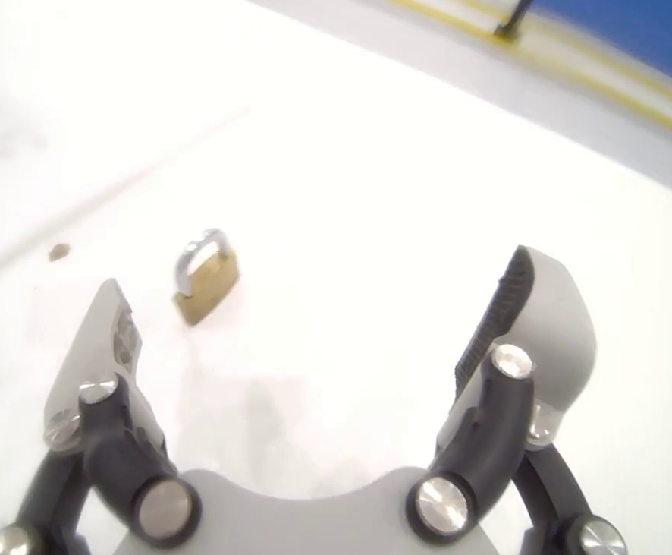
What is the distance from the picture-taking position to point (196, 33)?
1.173ft

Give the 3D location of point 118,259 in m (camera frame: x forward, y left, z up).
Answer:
(0.231, 0.143, 0.012)

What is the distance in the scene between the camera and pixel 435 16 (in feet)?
5.450

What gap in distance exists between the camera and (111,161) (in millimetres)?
267

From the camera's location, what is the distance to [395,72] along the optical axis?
36.5 cm

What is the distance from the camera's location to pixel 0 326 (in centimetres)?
19.8

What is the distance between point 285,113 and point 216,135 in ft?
0.219

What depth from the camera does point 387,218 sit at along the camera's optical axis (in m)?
0.284

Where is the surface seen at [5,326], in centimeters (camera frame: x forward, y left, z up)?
(19.9, 19.3, -2.9)

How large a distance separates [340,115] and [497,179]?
152 millimetres

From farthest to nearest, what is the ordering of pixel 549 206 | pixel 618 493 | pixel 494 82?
pixel 494 82 > pixel 549 206 > pixel 618 493

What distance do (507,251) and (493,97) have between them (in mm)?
1463

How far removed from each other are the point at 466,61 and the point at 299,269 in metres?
1.704

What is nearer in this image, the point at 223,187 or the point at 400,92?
the point at 223,187

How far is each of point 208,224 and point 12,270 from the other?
126 millimetres

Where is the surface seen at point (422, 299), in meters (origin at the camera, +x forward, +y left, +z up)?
(0.256, -0.059, -0.014)

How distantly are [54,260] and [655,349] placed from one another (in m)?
0.423

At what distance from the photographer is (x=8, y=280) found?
8.31 inches

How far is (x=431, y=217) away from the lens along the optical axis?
0.291m

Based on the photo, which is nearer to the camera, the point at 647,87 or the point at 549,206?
the point at 549,206

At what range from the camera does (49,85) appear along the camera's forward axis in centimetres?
29.6

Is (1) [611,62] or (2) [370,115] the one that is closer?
(2) [370,115]

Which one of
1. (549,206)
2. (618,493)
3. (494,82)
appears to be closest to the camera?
(618,493)
